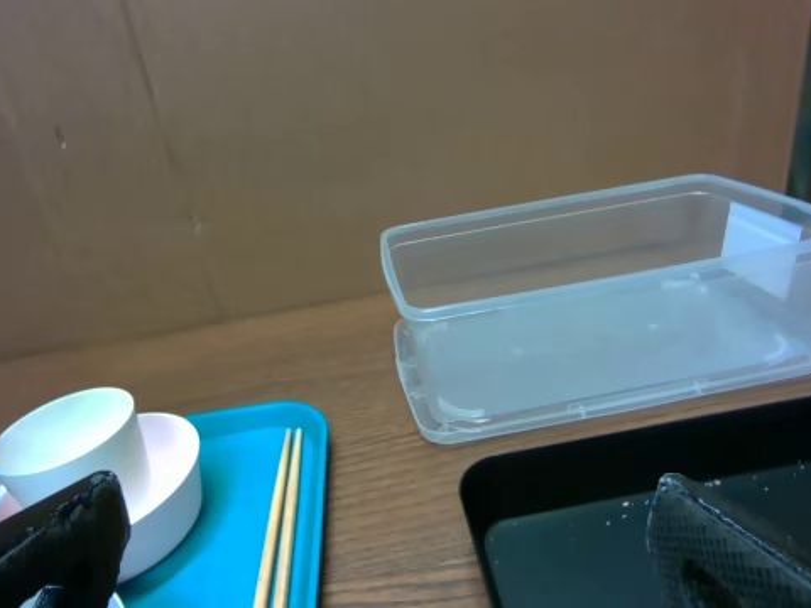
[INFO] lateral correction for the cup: left
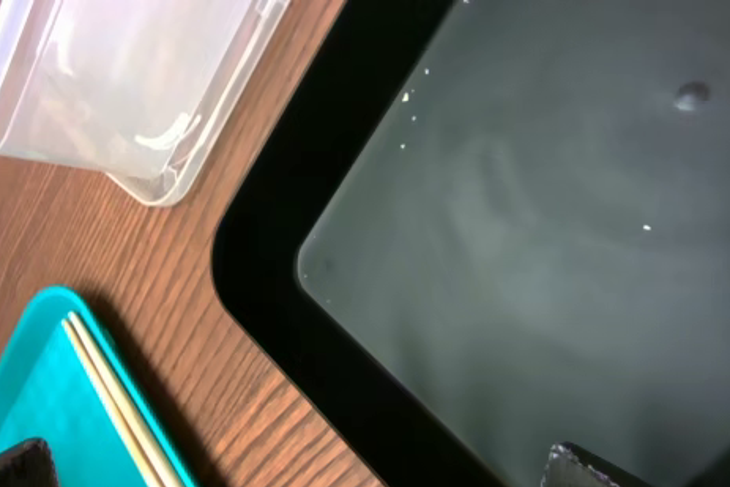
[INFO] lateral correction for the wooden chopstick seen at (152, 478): left
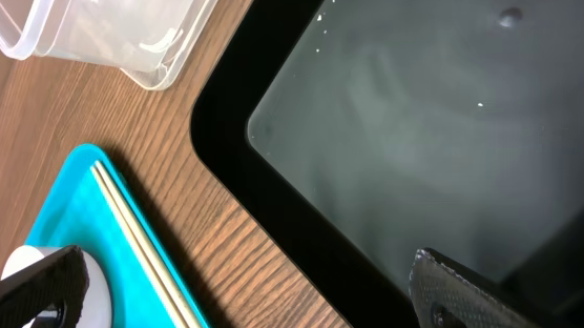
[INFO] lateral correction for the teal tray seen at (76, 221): left
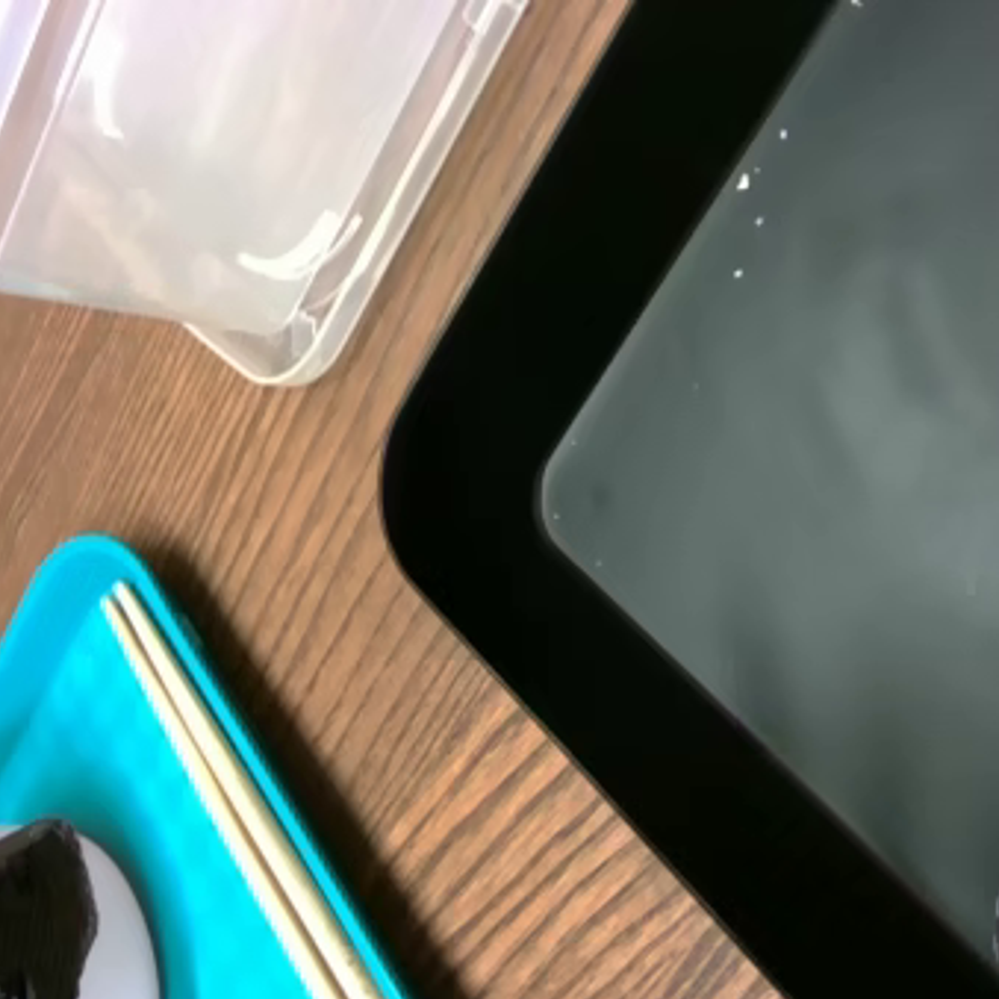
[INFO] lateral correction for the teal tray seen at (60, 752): left
